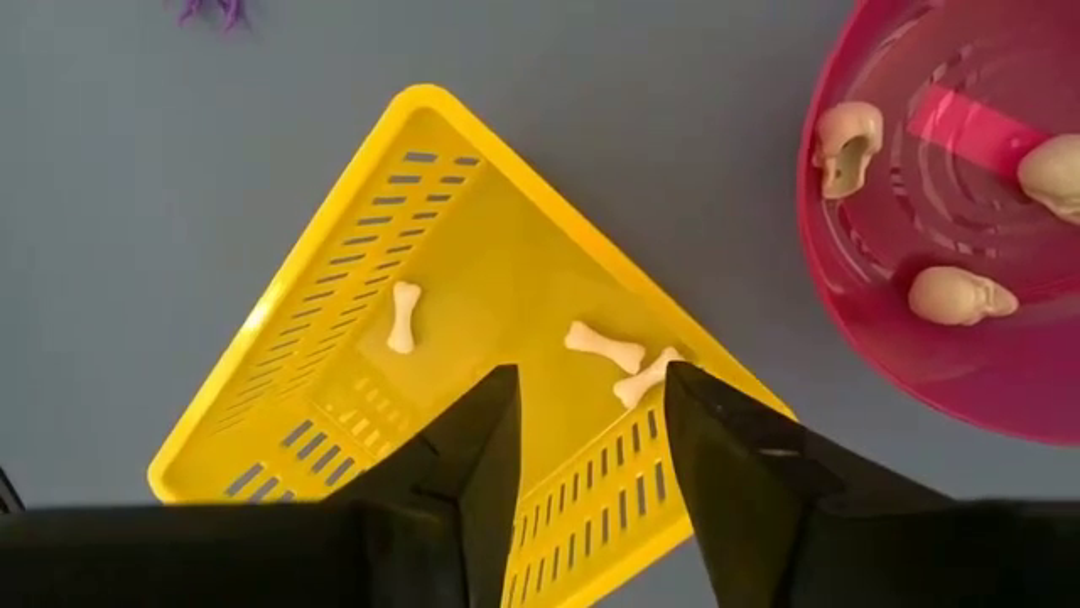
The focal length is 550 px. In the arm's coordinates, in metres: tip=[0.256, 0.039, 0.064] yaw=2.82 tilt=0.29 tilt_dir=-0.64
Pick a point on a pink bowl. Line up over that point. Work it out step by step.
Pink bowl: at (1013, 220)
Going straight down, the gripper lands at: (635, 308)
Error right in the picture: about 0.095 m
Error up in the picture: about 0.029 m
Picture right, in the arm's axes = (cos(yaw), sin(yaw)) = (cos(2.82), sin(2.82)) = (-0.949, 0.316)
Picture up, in the arm's axes = (-sin(yaw), cos(yaw)) = (-0.316, -0.949)
Move = error right * picture right + error up * picture up = 0.095 * (-0.949, 0.316) + 0.029 * (-0.316, -0.949) = (-0.099, 0.002) m
New position = tip + move = (0.256, 0.039) + (-0.099, 0.002) = (0.157, 0.041) m
Distance to move = sqrt((-0.099)^2 + 0.002^2) = 0.099 m
Lined up before the move (within 0.02 m)? 0.099 >= 0.02, so no
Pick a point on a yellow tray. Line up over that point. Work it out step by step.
Yellow tray: at (304, 421)
Going straight down, the gripper lands at: (635, 308)
Error right in the picture: about -0.117 m
Error up in the picture: about -0.050 m
Picture right, in the arm's axes = (cos(yaw), sin(yaw)) = (cos(2.82), sin(2.82)) = (-0.949, 0.316)
Picture up, in the arm's axes = (-sin(yaw), cos(yaw)) = (-0.316, -0.949)
Move = error right * picture right + error up * picture up = -0.117 * (-0.949, 0.316) + (-0.050) * (-0.316, -0.949) = (0.127, 0.010) m
New position = tip + move = (0.256, 0.039) + (0.127, 0.010) = (0.383, 0.049) m
Distance to move = sqrt(0.127^2 + 0.010^2) = 0.127 m
Lined up before the move (within 0.02 m)? 0.127 >= 0.02, so no
